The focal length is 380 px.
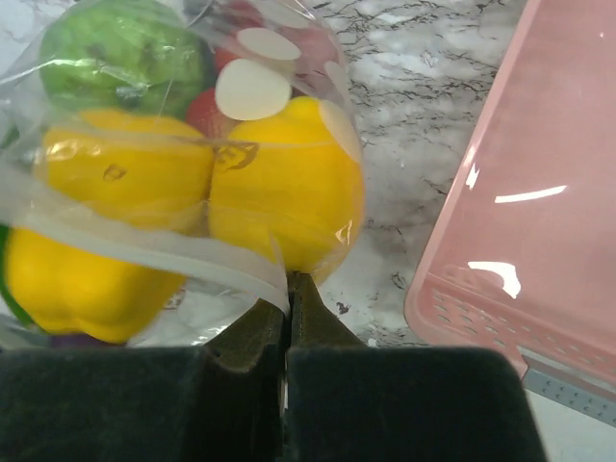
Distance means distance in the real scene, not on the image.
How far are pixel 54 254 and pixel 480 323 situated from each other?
0.21 metres

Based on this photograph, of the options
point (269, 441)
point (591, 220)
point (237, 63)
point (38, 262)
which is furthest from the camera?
point (591, 220)

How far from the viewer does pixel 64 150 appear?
134mm

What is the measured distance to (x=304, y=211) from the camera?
13.4 cm

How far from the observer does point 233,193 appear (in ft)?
0.43

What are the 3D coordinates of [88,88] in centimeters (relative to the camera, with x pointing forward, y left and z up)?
(15.5, 9.3, 6.0)

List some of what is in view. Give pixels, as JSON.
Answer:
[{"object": "zipper strip", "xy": [164, 245]}]

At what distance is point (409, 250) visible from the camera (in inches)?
10.46

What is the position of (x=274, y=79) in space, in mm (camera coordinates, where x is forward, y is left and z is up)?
(148, 14, 61)

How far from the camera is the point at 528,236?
24.6 centimetres

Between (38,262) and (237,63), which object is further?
(237,63)

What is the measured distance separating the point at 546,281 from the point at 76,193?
26.8cm

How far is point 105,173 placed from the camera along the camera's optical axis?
13.1 centimetres

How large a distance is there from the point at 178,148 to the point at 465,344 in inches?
6.12

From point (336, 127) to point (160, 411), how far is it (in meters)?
0.13

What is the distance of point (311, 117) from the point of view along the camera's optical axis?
14.1cm

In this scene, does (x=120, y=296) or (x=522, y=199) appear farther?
(x=522, y=199)

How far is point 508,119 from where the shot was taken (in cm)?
24.1
